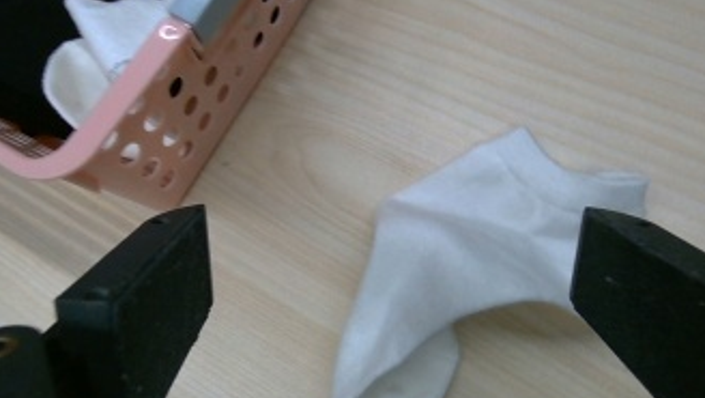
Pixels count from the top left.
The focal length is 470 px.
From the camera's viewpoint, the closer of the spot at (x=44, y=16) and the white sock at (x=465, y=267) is the white sock at (x=465, y=267).
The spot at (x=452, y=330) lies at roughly 19.1 cm from the camera.
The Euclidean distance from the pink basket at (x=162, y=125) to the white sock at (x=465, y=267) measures 12.9 cm.
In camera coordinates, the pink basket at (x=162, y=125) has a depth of 17.7 cm.
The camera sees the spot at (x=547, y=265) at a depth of 19.3 cm.
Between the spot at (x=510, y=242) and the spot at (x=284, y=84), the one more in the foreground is the spot at (x=510, y=242).
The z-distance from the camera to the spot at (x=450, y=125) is 21.5 cm.
